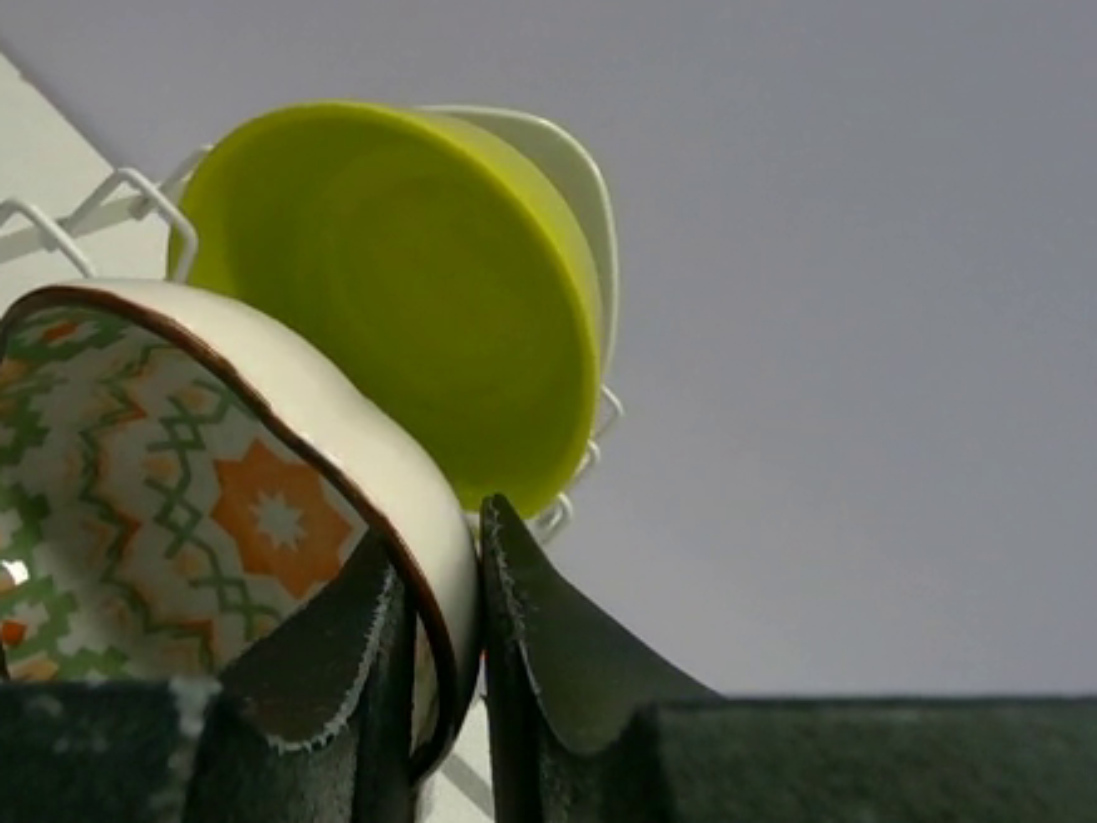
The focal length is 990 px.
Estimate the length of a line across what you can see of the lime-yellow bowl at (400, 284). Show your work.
True size ≈ 10.2 cm
Edge pixels: (242, 126), (594, 409)
Size in the image = √((594 - 242)² + (409 - 126)²) = 452 px
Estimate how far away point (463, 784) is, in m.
0.540
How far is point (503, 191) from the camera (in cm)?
20.2
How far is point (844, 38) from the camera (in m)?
0.535
